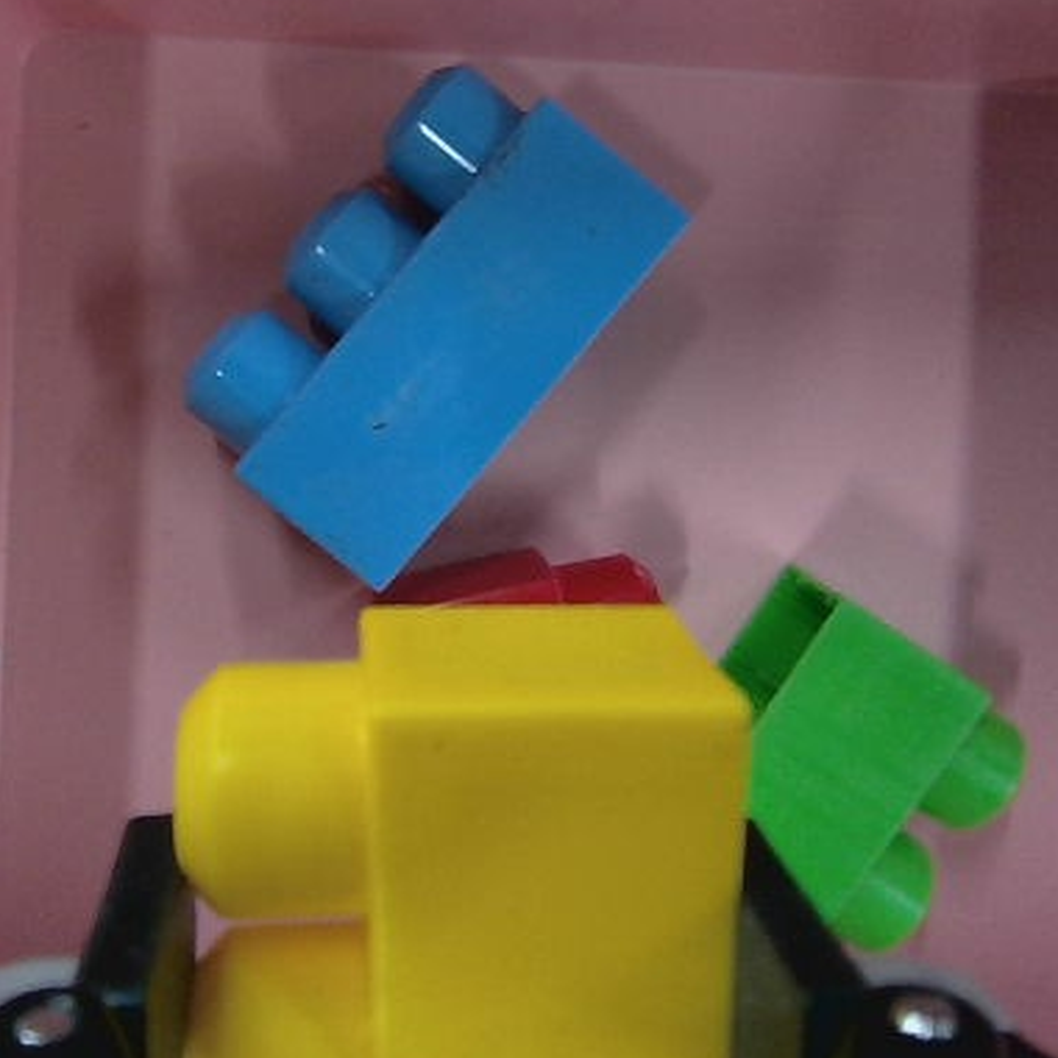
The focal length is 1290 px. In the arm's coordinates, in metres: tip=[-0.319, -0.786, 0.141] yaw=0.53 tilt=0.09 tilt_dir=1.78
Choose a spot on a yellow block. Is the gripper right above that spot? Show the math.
Yellow block: at (519, 819)
Going straight down, the gripper lands at: (458, 869)
Offset right in the image ≈ 0.002 m
Offset up in the image ≈ 0.020 m
Image right, in the arm's axes = (cos(yaw), sin(yaw)) = (cos(0.53), sin(0.53)) = (0.863, 0.506)
Image up, in the arm's axes = (-sin(yaw), cos(yaw)) = (-0.506, 0.863)
Move = offset right · image right + offset up · image up = 0.002 · (0.863, 0.506) + 0.020 · (-0.506, 0.863) = (-0.008, 0.018) m
Target = tip + move = (-0.319, -0.786) + (-0.008, 0.018) = (-0.327, -0.768) m
Length of the move = √((-0.008)² + 0.018²) = 0.01970 m
Lined up (within 0.02 m)? 0.01970 < 0.02, so yes
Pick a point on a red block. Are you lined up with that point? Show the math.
Red block: at (535, 580)
Going straight down, the gripper lands at: (458, 869)
Offset right in the image ≈ 0.025 m
Offset up in the image ≈ 0.019 m
Image right, in the arm's axes = (cos(yaw), sin(yaw)) = (cos(0.53), sin(0.53)) = (0.863, 0.506)
Image up, in the arm's axes = (-sin(yaw), cos(yaw)) = (-0.506, 0.863)
Move = offset right · image right + offset up · image up = 0.025 · (0.863, 0.506) + 0.019 · (-0.506, 0.863) = (0.012, 0.029) m
Target = tip + move = (-0.319, -0.786) + (0.012, 0.029) = (-0.307, -0.757) m
Length of the move = √(0.012² + 0.029²) = 0.031 m
Lined up (within 0.02 m)? 0.031 ≥ 0.02, so no
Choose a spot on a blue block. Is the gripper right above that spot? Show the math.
Blue block: at (466, 363)
Going straight down, the gripper lands at: (458, 869)
Offset right in the image ≈ 0.011 m
Offset up in the image ≈ 0.063 m
Image right, in the arm's axes = (cos(yaw), sin(yaw)) = (cos(0.53), sin(0.53)) = (0.863, 0.506)
Image up, in the arm's axes = (-sin(yaw), cos(yaw)) = (-0.506, 0.863)
Move = offset right · image right + offset up · image up = 0.011 · (0.863, 0.506) + 0.063 · (-0.506, 0.863) = (-0.022, 0.060) m
Target = tip + move = (-0.319, -0.786) + (-0.022, 0.060) = (-0.341, -0.726) m
Length of the move = √((-0.022)² + 0.060²) = 0.064 m
Lined up (within 0.02 m)? 0.064 ≥ 0.02, so no
